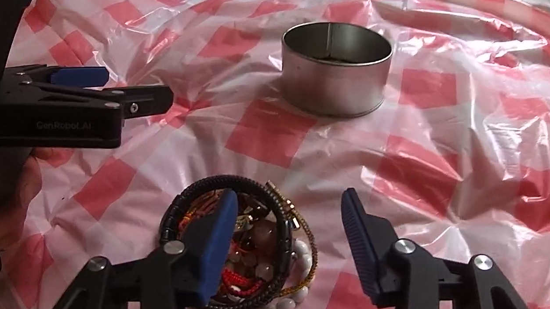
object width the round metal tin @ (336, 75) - 3 inches
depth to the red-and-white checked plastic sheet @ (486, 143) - 6 inches
